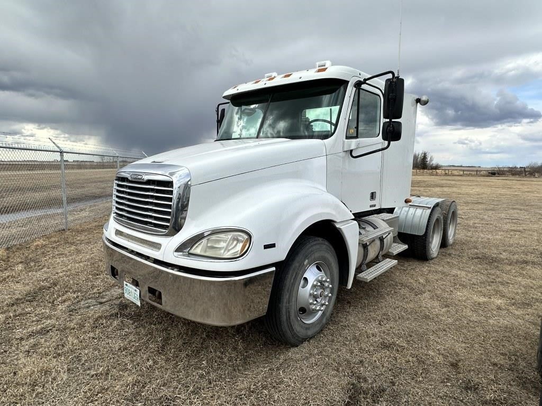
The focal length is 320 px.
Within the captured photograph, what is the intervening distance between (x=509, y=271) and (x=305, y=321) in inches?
163

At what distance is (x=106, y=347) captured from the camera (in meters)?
2.87

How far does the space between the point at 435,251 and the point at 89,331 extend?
5.68m

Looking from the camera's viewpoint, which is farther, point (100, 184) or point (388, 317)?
point (100, 184)

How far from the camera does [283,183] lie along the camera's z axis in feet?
9.59

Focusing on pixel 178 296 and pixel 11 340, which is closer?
pixel 178 296

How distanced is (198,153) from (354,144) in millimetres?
1779

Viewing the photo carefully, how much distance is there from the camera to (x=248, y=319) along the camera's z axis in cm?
240

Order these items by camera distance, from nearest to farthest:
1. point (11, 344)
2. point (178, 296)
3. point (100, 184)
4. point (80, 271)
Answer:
point (178, 296)
point (11, 344)
point (80, 271)
point (100, 184)

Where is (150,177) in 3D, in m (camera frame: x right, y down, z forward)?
(-1.00, -0.21, 2.62)

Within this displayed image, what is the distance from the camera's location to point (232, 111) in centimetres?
436

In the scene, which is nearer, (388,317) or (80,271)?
(388,317)

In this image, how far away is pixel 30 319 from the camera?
3.35 metres

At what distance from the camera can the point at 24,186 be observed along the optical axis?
27.8 feet

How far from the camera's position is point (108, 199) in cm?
1215

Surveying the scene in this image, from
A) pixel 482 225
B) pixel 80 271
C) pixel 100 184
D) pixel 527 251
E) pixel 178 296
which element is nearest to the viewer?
pixel 178 296

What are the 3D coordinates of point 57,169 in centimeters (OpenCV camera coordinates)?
(-556, -88, 827)

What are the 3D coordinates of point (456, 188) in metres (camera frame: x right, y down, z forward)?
(13.43, -1.02, 22.92)

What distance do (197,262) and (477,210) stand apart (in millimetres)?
12594

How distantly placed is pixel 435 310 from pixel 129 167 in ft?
12.1

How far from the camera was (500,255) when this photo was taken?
5969mm

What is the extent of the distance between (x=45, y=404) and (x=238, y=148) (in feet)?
8.08

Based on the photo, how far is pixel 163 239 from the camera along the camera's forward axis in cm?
254
